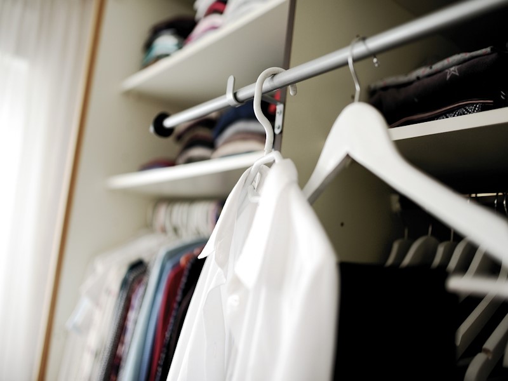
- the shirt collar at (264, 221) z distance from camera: 17.1 inches
